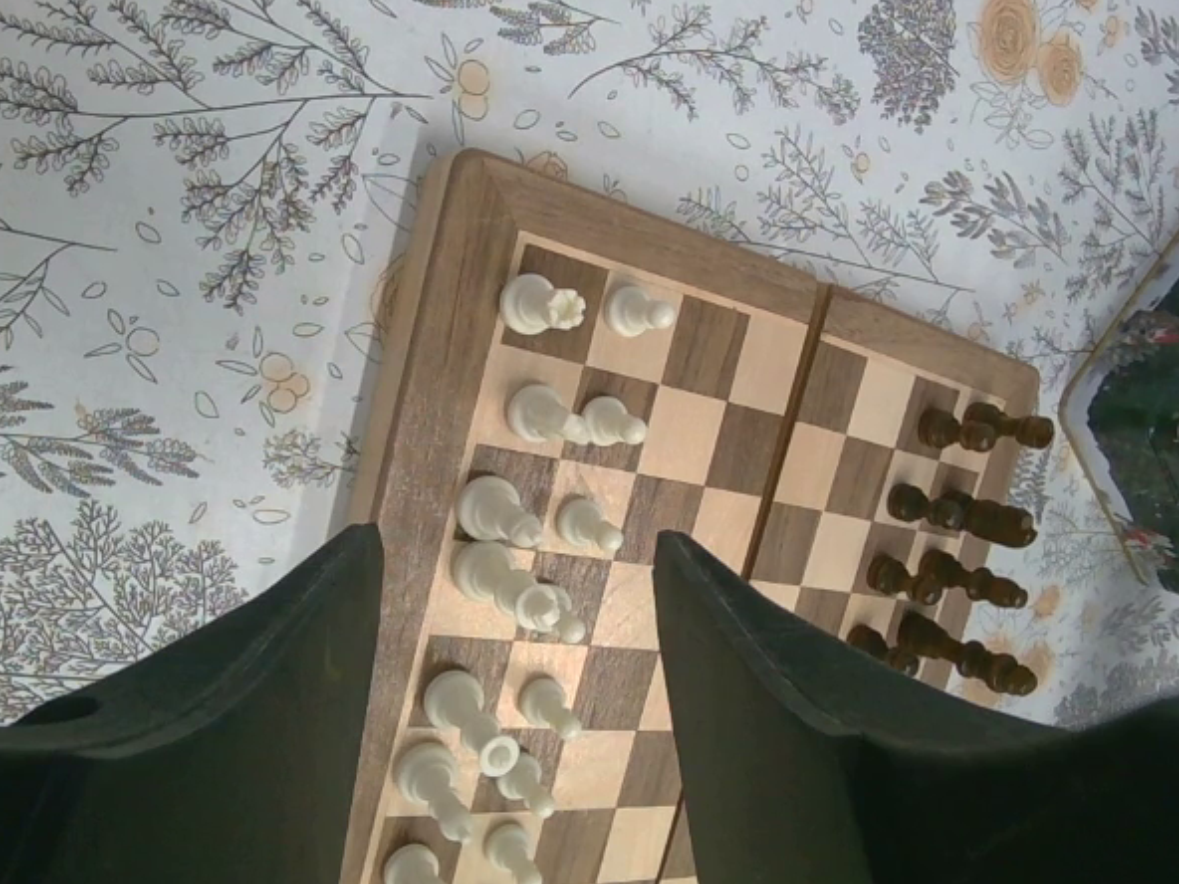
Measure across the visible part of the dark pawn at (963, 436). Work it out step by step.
Real span ≈ 2.9 cm
Edge pixels: (918, 422), (992, 446)
Span in the image = √((992 − 918)² + (446 − 422)²) = 78 px
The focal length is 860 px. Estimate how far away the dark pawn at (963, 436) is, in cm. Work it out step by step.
Depth = focal length × real span / span in the image = 860 × 2.9 / 78 = 32.0 cm
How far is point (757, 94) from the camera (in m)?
0.312
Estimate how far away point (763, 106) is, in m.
0.314
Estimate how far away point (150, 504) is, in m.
0.242
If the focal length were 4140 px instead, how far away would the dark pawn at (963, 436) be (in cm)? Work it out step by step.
Depth = focal length × real span / span in the image = 4140 × 2.9 / 78 = 153.9 cm
